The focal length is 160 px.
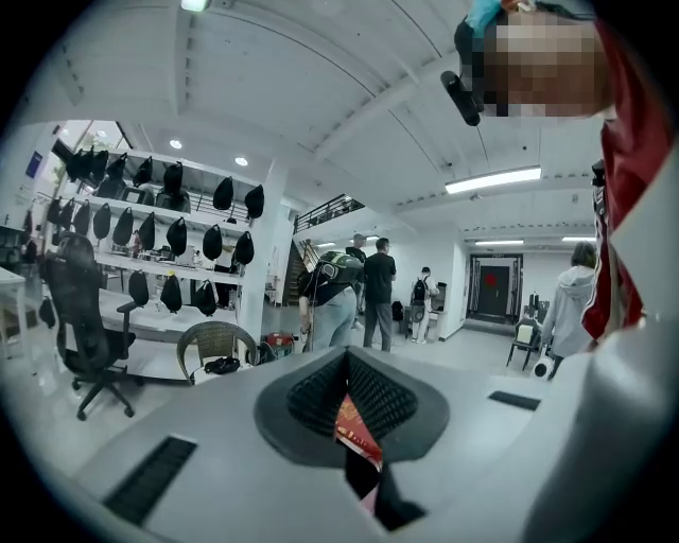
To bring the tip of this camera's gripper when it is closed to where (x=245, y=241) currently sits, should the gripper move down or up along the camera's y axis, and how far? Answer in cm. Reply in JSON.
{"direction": "up", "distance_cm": 26.8}

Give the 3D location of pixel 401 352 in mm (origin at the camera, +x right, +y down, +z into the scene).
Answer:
(1010, 1451, 2497)

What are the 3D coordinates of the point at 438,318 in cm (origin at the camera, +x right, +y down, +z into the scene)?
(217.3, 113.5, 324.6)

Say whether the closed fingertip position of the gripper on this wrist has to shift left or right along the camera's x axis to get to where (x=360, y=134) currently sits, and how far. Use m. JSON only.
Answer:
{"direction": "right", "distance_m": 0.197}

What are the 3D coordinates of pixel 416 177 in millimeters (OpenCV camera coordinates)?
(1153, -1443, 2195)

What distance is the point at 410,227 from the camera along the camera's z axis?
12.062 ft

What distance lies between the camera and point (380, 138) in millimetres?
1603

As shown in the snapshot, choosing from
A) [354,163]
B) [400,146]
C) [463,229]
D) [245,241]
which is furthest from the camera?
[463,229]

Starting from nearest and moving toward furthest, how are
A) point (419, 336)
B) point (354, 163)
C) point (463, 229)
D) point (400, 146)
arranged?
point (400, 146)
point (354, 163)
point (419, 336)
point (463, 229)

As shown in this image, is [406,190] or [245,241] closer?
[245,241]

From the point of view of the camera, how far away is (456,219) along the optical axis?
316.3 cm

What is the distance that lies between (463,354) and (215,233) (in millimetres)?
3948

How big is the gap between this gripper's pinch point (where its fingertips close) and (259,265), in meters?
1.77

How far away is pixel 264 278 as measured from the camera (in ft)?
5.45

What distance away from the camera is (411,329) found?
370.9 cm

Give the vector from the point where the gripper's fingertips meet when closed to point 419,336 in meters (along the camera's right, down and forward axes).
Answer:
(1.615, 1.390, 2.956)

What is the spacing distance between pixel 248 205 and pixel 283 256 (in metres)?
2.79

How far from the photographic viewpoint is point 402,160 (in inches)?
75.07

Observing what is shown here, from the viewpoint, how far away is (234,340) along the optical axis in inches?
41.13

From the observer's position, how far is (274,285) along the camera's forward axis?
3790 mm

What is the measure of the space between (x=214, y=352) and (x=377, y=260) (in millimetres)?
1997

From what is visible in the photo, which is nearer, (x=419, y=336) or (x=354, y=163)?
(x=354, y=163)

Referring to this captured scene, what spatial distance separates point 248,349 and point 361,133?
248.0 centimetres

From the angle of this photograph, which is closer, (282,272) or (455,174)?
(455,174)

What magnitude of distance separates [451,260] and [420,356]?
2268mm

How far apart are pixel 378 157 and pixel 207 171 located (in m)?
2.02

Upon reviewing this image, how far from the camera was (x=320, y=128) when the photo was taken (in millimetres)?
1584
